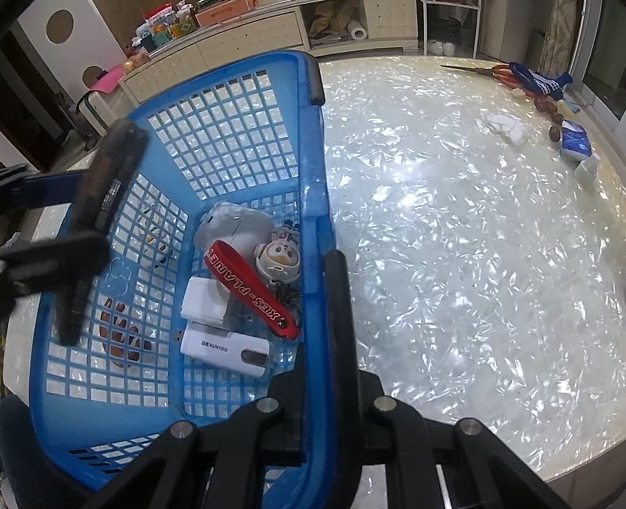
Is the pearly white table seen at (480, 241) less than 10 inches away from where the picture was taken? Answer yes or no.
yes
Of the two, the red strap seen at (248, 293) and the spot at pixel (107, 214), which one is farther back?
The red strap seen at (248, 293) lies farther out.
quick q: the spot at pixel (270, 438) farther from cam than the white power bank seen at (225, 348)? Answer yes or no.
no
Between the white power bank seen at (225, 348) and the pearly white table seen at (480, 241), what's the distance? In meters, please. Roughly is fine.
It comes to 0.22 meters.
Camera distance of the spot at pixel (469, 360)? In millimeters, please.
Its depth is about 166 millimeters.
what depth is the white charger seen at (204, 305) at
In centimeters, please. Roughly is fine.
Looks like 19 centimeters.
